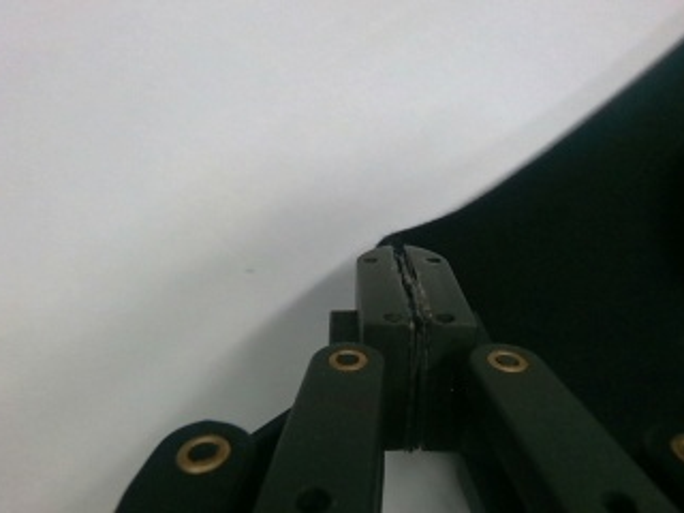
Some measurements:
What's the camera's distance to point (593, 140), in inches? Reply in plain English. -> 6.4 in, roughly.
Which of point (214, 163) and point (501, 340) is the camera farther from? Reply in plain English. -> That's point (214, 163).
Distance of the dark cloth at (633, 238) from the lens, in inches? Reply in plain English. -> Depth: 5.3 in.
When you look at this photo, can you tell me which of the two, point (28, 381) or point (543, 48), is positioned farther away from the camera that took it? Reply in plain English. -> I think point (543, 48).
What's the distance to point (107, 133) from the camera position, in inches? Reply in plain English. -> Its depth is about 6.6 in.
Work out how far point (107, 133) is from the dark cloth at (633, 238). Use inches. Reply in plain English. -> It comes to 7.0 in.
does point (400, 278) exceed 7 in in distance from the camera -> no
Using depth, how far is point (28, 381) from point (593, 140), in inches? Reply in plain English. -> I get 7.6 in.
